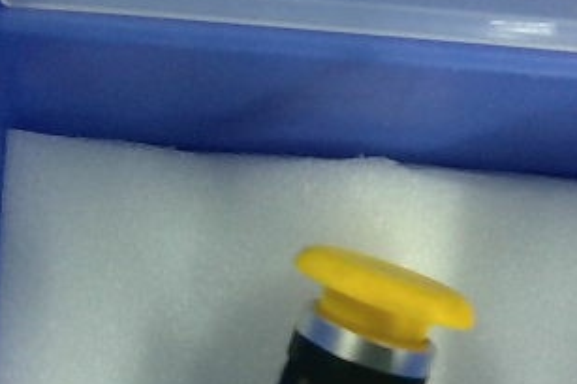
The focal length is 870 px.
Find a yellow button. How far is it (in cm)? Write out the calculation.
Pixel: (386, 304)
Edges: (315, 280), (461, 328)
Size in pixels = sqrt((461 - 315)^2 + (328 - 280)^2) = 154 px
True size: about 3.1 cm
Distance from the camera = focal length * true size / size in pixels = 870 * 3.1 / 154 = 17.5 cm
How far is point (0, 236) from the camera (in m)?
0.197
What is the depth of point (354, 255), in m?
0.192
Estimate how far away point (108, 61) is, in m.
0.171
